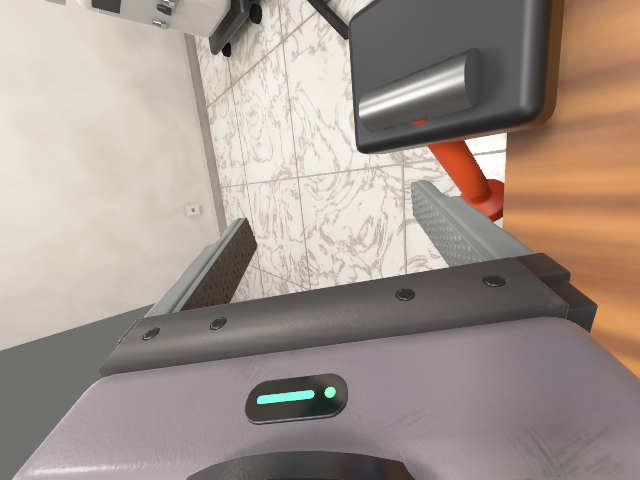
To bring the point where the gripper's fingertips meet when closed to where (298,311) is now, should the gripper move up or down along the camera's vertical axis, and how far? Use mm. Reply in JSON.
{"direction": "down", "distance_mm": 35}

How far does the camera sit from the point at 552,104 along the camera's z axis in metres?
0.180

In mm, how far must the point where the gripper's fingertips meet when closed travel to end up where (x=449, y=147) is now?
140

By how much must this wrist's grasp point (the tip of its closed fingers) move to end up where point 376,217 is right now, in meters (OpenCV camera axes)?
(0.276, -0.096, 1.163)

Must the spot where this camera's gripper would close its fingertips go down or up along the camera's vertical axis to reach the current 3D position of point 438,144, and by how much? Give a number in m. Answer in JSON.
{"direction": "up", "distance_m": 0.068}

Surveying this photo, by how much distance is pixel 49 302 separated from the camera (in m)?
2.187

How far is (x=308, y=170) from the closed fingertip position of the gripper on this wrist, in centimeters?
156.3

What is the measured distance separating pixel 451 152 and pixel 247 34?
2234mm

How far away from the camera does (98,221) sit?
7.635ft

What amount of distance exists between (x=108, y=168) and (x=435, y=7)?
2901 millimetres

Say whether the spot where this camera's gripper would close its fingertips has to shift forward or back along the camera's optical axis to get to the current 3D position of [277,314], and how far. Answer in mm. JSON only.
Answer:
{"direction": "back", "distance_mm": 113}

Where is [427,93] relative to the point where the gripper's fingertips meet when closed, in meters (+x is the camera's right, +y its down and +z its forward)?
(0.070, -0.088, 0.007)

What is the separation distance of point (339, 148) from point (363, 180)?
236 millimetres

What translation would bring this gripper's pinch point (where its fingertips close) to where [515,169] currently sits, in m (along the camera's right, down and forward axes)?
(0.169, -0.047, 0.057)

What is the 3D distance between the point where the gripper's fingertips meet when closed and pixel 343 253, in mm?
1422

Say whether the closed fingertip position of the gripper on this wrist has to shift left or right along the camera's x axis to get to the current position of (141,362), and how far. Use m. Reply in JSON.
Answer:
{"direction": "left", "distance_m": 0.051}

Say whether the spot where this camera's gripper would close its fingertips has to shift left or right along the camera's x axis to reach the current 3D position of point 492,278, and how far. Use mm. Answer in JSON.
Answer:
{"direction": "right", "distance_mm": 35}

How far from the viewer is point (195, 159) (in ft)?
9.053

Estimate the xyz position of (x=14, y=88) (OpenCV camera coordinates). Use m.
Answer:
(-2.210, -1.096, 1.953)

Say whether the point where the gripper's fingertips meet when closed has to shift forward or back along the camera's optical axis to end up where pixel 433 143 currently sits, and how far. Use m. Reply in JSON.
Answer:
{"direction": "forward", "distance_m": 0.053}
